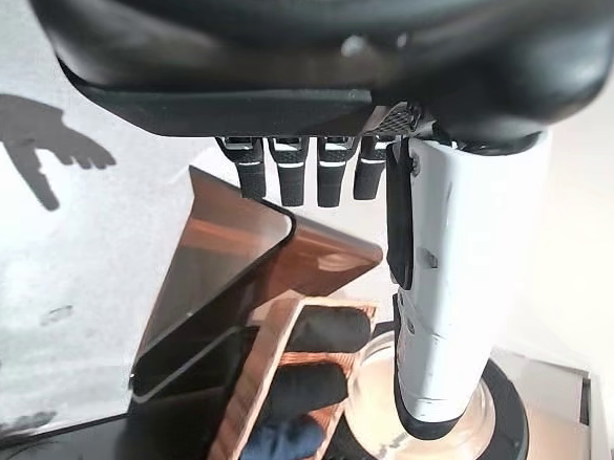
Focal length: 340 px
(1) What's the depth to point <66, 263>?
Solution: ~50.8 cm
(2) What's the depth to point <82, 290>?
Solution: ~52.6 cm
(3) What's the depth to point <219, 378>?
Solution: ~46.1 cm
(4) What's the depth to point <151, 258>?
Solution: ~59.9 cm
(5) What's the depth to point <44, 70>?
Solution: ~48.6 cm
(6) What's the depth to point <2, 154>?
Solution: ~45.2 cm
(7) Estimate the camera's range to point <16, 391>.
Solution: ~47.5 cm
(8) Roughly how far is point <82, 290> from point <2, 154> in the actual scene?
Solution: ~21.4 cm
